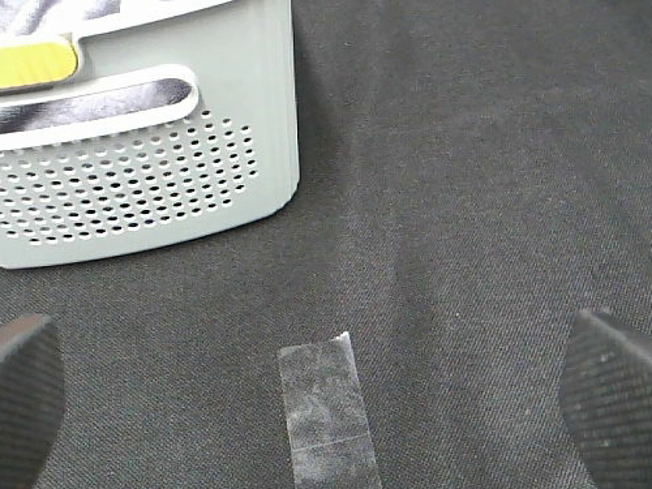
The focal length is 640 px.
Range to the grey perforated basket at pixel <120, 180> in centimeters? Round it. Leave out the unit.
=> 38
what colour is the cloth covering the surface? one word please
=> black
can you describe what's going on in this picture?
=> a plastic basket with rows of small holes sits at the upper left on a dark cloth surface. a strip of tape is stuck to the cloth near the bottom, and the gripper's ridged fingers poke in at both sides. the rest of the cloth is mostly empty.
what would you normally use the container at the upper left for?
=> holding or carrying things
